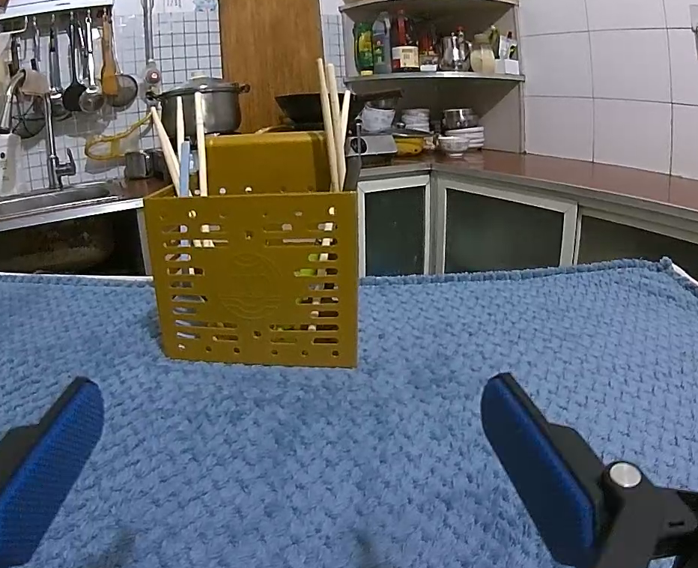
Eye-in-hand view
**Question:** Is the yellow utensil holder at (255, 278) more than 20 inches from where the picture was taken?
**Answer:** nope

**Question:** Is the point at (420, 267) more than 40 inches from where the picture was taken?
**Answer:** yep

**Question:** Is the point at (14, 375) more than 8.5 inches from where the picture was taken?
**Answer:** yep

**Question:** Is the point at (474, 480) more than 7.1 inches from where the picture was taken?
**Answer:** yep

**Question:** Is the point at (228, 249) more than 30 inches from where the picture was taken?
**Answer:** nope

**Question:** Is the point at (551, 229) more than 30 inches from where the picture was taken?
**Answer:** yep

